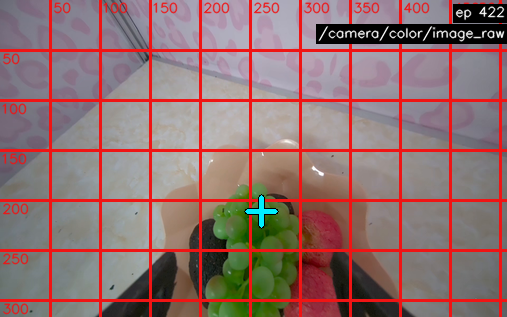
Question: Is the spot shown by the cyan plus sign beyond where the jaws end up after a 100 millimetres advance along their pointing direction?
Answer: No.

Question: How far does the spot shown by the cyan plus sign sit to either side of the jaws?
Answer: Right 10 millimetres.

